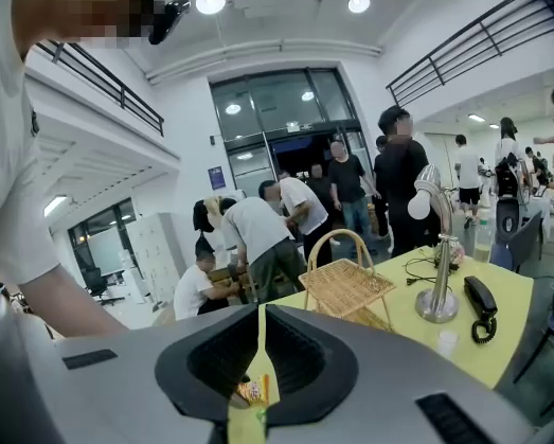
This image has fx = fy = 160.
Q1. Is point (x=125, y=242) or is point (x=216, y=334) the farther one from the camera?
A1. point (x=125, y=242)

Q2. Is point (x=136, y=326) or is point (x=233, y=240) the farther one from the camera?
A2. point (x=136, y=326)

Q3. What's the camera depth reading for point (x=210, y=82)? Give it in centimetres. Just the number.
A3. 288

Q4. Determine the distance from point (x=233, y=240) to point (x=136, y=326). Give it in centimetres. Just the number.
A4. 262

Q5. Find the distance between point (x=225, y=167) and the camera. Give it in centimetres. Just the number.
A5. 307

